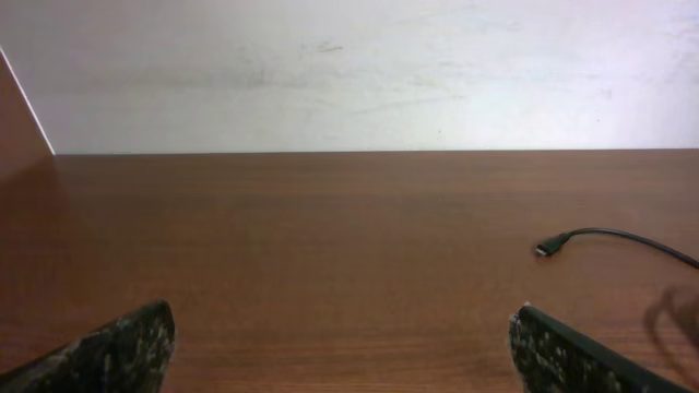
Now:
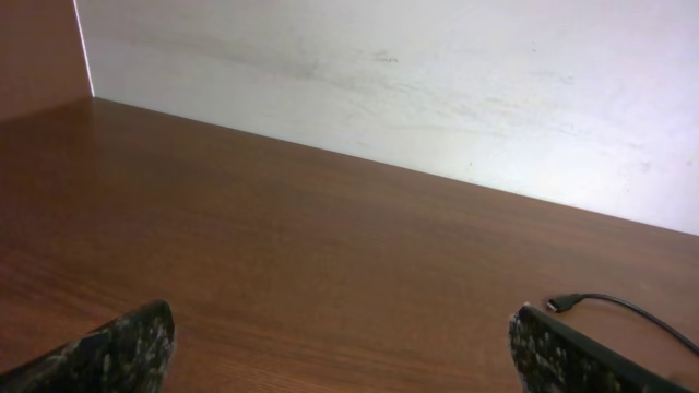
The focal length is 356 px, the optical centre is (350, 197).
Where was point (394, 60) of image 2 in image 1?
[339, 48]
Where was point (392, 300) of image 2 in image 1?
[383, 283]
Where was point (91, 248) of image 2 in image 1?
[75, 304]
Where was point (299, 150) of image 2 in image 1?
[269, 158]
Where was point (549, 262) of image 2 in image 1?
[533, 209]
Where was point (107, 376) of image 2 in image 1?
on the gripper
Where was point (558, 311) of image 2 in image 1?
[548, 255]
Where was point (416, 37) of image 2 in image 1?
[354, 20]
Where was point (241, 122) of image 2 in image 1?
[206, 145]
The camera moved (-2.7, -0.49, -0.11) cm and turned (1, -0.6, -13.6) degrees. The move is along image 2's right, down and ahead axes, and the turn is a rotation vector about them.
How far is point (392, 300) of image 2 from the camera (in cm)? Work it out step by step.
Same point in image 1: (383, 283)
Lens distortion: small
Without the rotation = (383, 283) rotated by (-1, 0.6, 13.6) degrees = (365, 295)
Shift in x = 365 − 392 = -27 px
Pixels from centre = 365 − 350 = 15 px
Depth = (focal length × move right − pixels from centre × move ahead) / shift = (356 × (-2.7) − 15 × (-0.11)) / (-27) = (-961.2 − (-1.65)) / (-27) = -959.55 / (-27) = 35.5 cm
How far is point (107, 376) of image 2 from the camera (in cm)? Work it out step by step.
Same point in image 1: it moves with the camera, so can't triangulate
Estimated depth ≈ 6.8 cm
